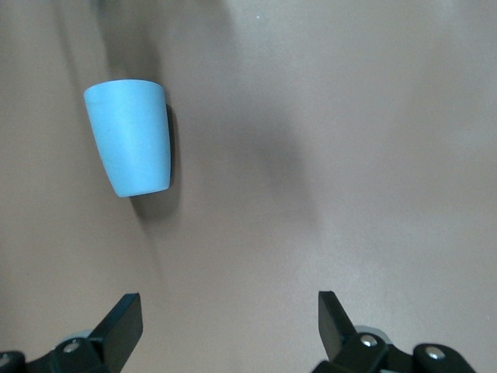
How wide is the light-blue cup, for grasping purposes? 69 millimetres
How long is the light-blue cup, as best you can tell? 108 millimetres
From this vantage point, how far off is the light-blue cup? 280 millimetres
